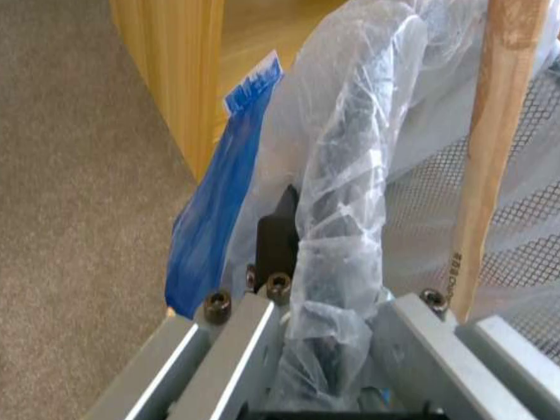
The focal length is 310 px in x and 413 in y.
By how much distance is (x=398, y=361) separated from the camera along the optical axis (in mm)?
87

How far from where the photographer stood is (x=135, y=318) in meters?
0.43

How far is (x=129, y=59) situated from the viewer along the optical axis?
645 millimetres

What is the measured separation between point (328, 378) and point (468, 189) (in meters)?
0.10

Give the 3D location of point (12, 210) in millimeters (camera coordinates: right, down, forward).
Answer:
(-405, 1, 456)

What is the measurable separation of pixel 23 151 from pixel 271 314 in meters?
0.60

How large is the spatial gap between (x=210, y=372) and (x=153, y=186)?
50.5 centimetres

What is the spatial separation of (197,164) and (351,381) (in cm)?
47.0

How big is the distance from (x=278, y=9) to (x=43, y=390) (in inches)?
25.12

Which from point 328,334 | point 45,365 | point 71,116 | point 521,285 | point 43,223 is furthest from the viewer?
point 71,116

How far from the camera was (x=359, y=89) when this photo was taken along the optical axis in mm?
100

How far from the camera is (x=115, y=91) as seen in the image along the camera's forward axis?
601 millimetres

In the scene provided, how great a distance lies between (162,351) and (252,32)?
1.964 feet

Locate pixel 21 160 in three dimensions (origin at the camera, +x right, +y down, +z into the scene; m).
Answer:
(-0.421, -0.060, 0.492)

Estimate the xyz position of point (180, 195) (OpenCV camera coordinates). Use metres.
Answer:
(-0.172, -0.019, 0.534)

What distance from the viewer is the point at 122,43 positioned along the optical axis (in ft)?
2.16

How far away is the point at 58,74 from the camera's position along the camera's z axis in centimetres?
58.1

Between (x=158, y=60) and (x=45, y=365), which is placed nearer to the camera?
(x=45, y=365)

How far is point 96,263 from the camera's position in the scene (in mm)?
455

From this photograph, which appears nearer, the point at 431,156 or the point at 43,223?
the point at 431,156

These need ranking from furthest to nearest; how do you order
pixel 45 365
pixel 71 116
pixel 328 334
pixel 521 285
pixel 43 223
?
pixel 71 116, pixel 43 223, pixel 45 365, pixel 521 285, pixel 328 334

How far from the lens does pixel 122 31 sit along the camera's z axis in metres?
0.64

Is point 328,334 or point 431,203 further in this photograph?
point 431,203
